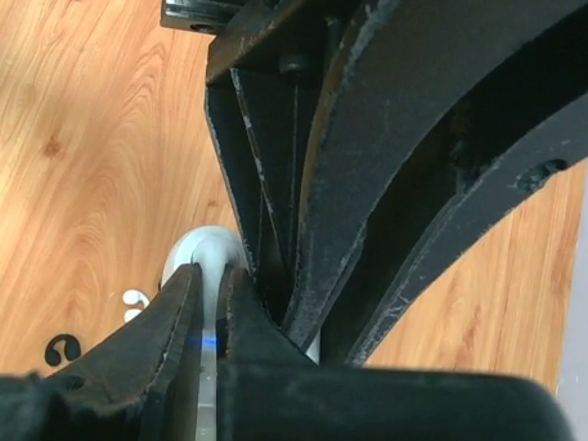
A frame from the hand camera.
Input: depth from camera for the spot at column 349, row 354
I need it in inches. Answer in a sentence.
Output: Measured from the camera, the spot at column 349, row 354 is 5.4 inches away.
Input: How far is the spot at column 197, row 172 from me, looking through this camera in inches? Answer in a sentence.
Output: The depth of the spot at column 197, row 172 is 18.8 inches.
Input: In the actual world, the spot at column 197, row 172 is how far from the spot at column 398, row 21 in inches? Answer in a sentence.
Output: The distance from the spot at column 197, row 172 to the spot at column 398, row 21 is 16.8 inches.
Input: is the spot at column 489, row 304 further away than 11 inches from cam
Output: yes
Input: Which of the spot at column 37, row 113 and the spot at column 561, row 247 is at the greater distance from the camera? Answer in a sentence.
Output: When the spot at column 37, row 113 and the spot at column 561, row 247 are compared by camera distance, the farther is the spot at column 561, row 247.
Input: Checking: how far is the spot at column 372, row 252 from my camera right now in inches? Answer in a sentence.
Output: The camera depth at the spot at column 372, row 252 is 5.0 inches.
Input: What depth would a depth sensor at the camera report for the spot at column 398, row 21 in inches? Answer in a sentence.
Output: The camera is separated from the spot at column 398, row 21 by 2.5 inches.
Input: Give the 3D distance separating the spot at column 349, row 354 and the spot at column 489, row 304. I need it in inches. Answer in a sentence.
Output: From the spot at column 349, row 354 to the spot at column 489, row 304 it is 20.8 inches.
